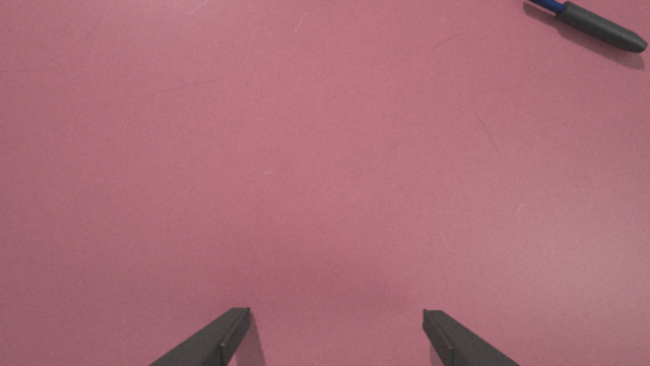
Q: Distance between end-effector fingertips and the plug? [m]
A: 0.160 meters
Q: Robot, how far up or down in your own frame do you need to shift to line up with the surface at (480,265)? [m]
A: 0.015 meters up
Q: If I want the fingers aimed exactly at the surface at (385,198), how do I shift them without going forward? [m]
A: 0.020 meters right, 0.043 meters up
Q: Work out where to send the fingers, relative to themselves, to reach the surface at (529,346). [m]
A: 0.080 meters right, 0.018 meters down, 0.019 meters forward
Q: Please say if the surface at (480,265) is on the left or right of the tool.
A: Right
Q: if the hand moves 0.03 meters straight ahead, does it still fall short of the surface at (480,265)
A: No
